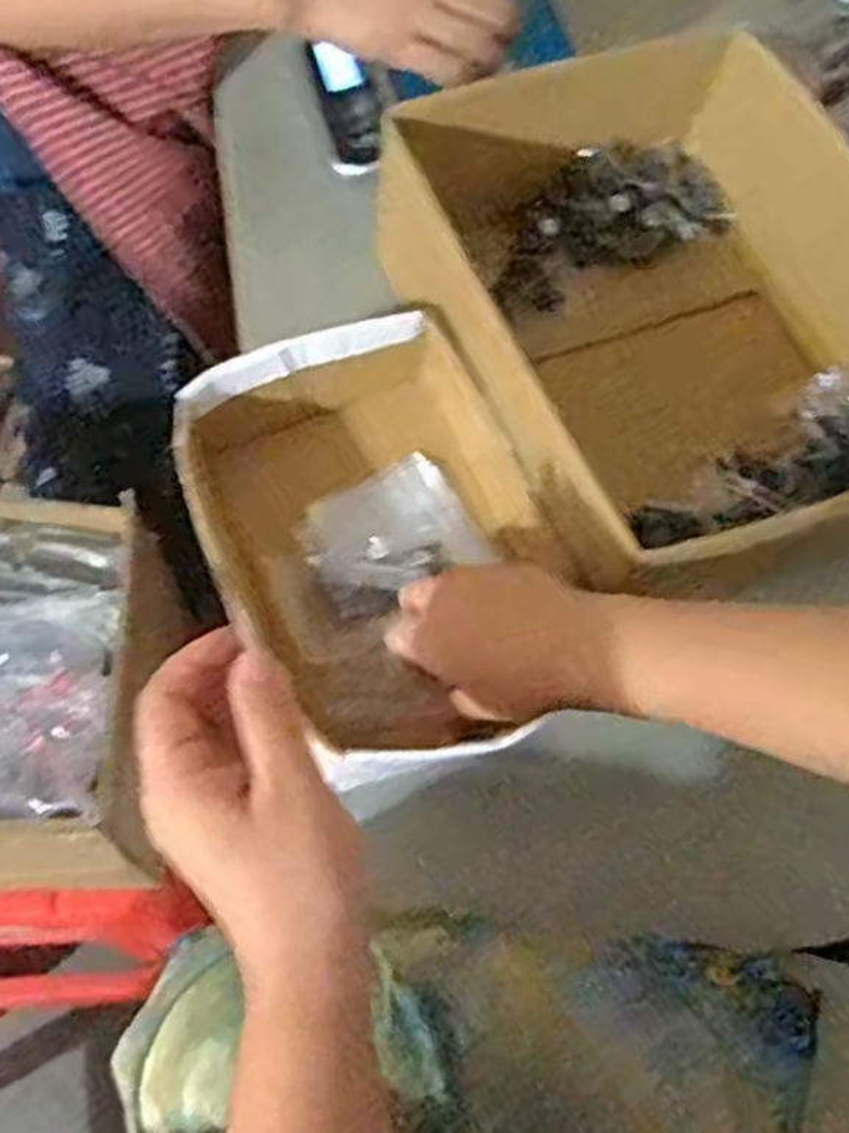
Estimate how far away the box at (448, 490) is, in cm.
60.6
